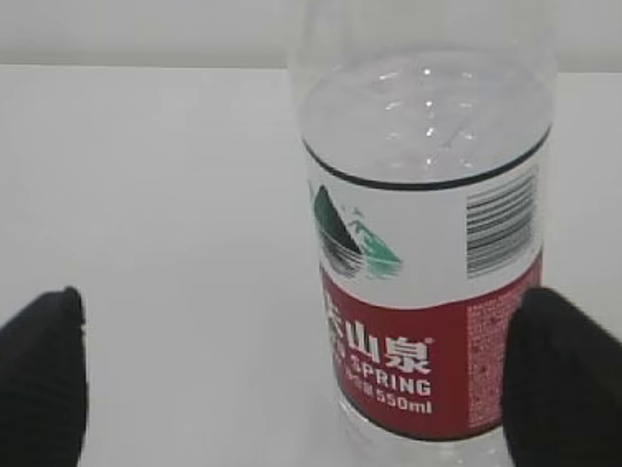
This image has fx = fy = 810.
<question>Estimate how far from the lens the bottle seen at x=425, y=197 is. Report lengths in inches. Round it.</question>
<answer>7 inches.</answer>
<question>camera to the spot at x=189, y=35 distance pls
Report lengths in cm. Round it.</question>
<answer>50 centimeters.</answer>
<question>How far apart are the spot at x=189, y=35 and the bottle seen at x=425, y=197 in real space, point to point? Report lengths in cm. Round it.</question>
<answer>35 centimeters.</answer>
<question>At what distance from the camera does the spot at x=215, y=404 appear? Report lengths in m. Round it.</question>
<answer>0.30 meters.</answer>
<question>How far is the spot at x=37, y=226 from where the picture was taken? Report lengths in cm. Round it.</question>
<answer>39 centimeters.</answer>
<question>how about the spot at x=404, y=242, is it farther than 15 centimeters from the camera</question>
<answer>Yes.</answer>
